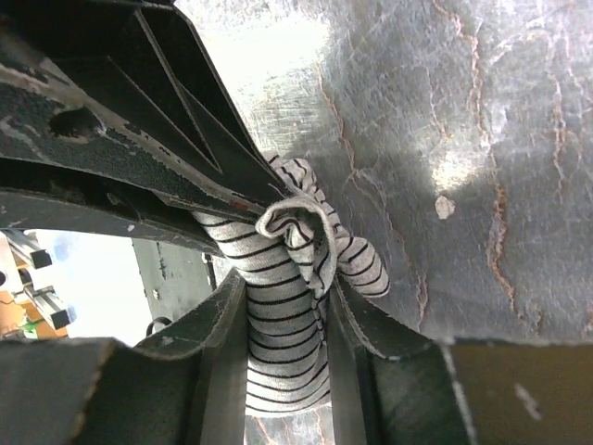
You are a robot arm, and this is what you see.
<question>Which one is more distant from the lens: the spot at pixel <42, 29> or the spot at pixel <360, 253>?</question>
<answer>the spot at pixel <360, 253></answer>
<question>Which one is more distant from the lens: the spot at pixel <388, 298> or the spot at pixel <116, 122>?</question>
<answer>the spot at pixel <388, 298></answer>
<question>Which one is more distant from the lens: the spot at pixel <563, 176> or the spot at pixel <38, 242>?</question>
<answer>the spot at pixel <38, 242></answer>
<question>Compute the depth of the spot at pixel <527, 209> in camera coordinates.</question>
<answer>About 10.0 centimetres from the camera.</answer>
<question>The spot at pixel <388, 298> and the spot at pixel <563, 176>: distance?</question>
<answer>It's about 7.2 centimetres.</answer>
<question>how far between the spot at pixel <527, 209> and the spot at pixel <116, 122></question>
<answer>Just about 10.6 centimetres.</answer>
